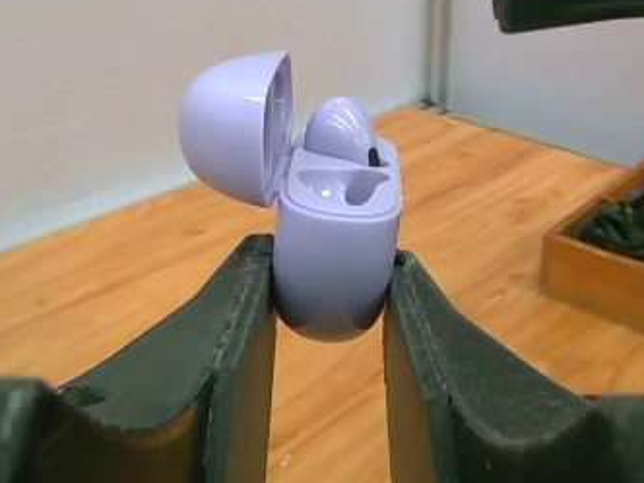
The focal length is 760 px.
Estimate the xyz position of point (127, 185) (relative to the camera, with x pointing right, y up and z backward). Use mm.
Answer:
(-195, 57, -759)

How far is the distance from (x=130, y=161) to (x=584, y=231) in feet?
1.435

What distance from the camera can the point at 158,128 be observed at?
0.763 m

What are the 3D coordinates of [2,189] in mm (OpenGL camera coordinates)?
(-283, 47, -673)

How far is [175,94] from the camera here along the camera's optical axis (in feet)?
2.499

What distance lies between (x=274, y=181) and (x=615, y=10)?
84 millimetres

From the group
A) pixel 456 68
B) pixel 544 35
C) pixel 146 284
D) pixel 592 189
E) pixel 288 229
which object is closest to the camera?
pixel 288 229

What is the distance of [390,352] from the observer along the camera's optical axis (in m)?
0.092

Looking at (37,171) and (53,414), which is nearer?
(53,414)

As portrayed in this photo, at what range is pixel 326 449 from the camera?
3.80 inches

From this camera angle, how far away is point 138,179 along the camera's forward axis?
0.767 meters

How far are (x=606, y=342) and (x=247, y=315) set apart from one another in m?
0.477

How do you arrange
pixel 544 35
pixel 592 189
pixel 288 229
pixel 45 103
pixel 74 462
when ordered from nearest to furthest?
pixel 74 462 < pixel 288 229 < pixel 45 103 < pixel 592 189 < pixel 544 35

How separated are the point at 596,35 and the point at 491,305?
443mm

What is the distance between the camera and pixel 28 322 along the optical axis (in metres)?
0.566

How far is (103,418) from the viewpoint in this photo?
3.4cm

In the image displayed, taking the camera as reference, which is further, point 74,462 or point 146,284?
point 146,284

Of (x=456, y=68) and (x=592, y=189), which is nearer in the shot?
(x=592, y=189)

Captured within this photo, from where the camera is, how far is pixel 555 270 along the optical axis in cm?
56.8

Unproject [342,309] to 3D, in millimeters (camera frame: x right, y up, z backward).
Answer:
(3, -9, -108)

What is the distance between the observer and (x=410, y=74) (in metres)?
1.017

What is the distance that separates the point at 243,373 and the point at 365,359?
1.4cm

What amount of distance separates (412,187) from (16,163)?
0.372 metres
